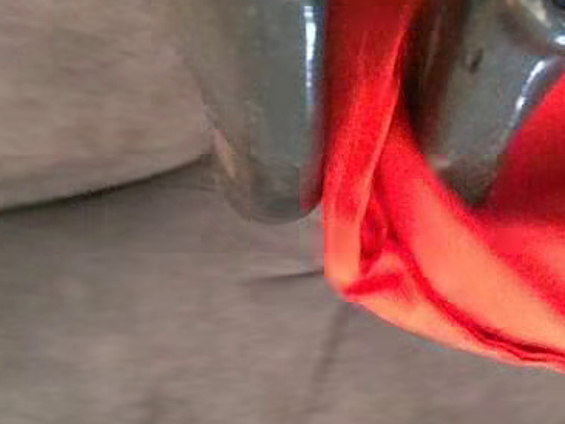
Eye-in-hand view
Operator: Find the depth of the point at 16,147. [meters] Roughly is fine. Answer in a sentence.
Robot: The estimated depth of the point at 16,147 from the camera is 0.41 m.
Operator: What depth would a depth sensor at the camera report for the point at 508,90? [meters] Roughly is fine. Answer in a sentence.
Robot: From where the picture was taken, the point at 508,90 is about 0.06 m away.
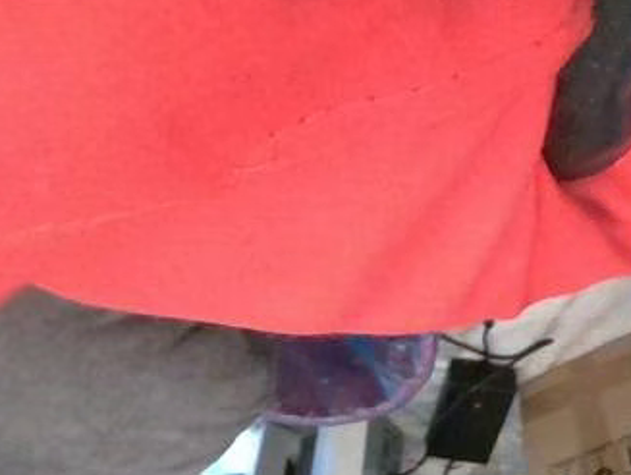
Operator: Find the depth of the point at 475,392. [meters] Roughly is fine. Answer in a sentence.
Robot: The estimated depth of the point at 475,392 from the camera is 1.12 m.
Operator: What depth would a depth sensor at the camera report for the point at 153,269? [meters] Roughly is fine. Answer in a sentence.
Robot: From where the picture was taken, the point at 153,269 is about 0.08 m away.
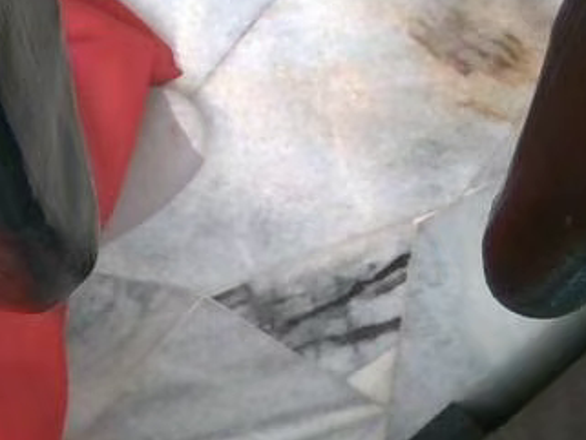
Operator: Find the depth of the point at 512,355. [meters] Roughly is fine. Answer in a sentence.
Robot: The estimated depth of the point at 512,355 from the camera is 0.84 m.
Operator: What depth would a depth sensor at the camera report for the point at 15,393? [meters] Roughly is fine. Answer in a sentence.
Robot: From where the picture was taken, the point at 15,393 is about 0.31 m away.
